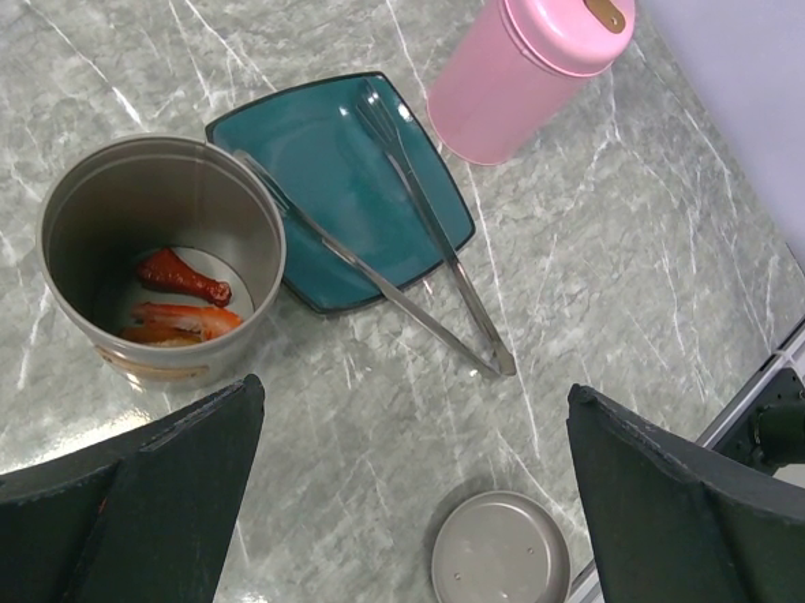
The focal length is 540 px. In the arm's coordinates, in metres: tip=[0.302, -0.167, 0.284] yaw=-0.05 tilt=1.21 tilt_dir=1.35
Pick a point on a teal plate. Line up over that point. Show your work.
Teal plate: at (304, 133)
Where the gripper would land: (275, 452)
Error right in the picture: about -0.006 m, after correcting for the viewing angle (in raw pixels, the point is right of the landing spot)
Error up in the picture: about 0.253 m
Picture right, in the arm's axes = (cos(yaw), sin(yaw)) = (cos(-0.05), sin(-0.05)) = (0.999, -0.050)
Picture up, in the arm's axes = (-sin(yaw), cos(yaw)) = (0.050, 0.999)
Move = error right * picture right + error up * picture up = -0.006 * (0.999, -0.050) + 0.253 * (0.050, 0.999) = (0.007, 0.253) m
New position = tip + move = (0.302, -0.167) + (0.007, 0.253) = (0.309, 0.086) m
Distance to move = sqrt(0.007^2 + 0.253^2) = 0.253 m
Lined up to begin with (within 0.02 m)? 0.253 >= 0.02, so no
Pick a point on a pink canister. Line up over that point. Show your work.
Pink canister: at (528, 53)
Where the gripper would land: (275, 452)
Error right in the picture: about 0.134 m
Error up in the picture: about 0.285 m
Picture right, in the arm's axes = (cos(yaw), sin(yaw)) = (cos(-0.05), sin(-0.05)) = (0.999, -0.050)
Picture up, in the arm's axes = (-sin(yaw), cos(yaw)) = (0.050, 0.999)
Move = error right * picture right + error up * picture up = 0.134 * (0.999, -0.050) + 0.285 * (0.050, 0.999) = (0.148, 0.278) m
New position = tip + move = (0.302, -0.167) + (0.148, 0.278) = (0.450, 0.111) m
Distance to move = sqrt(0.148^2 + 0.278^2) = 0.315 m
Lined up to begin with (within 0.02 m)? 0.315 >= 0.02, so no
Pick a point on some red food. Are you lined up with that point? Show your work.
Red food: at (161, 272)
Where the gripper would land: (275, 452)
Error right in the picture: about -0.090 m
Error up in the picture: about 0.113 m
Picture right, in the arm's axes = (cos(yaw), sin(yaw)) = (cos(-0.05), sin(-0.05)) = (0.999, -0.050)
Picture up, in the arm's axes = (-sin(yaw), cos(yaw)) = (0.050, 0.999)
Move = error right * picture right + error up * picture up = -0.090 * (0.999, -0.050) + 0.113 * (0.050, 0.999) = (-0.084, 0.117) m
New position = tip + move = (0.302, -0.167) + (-0.084, 0.117) = (0.218, -0.050) m
Distance to move = sqrt((-0.084)^2 + 0.117^2) = 0.144 m
Lined up (within 0.02 m)? 0.144 >= 0.02, so no
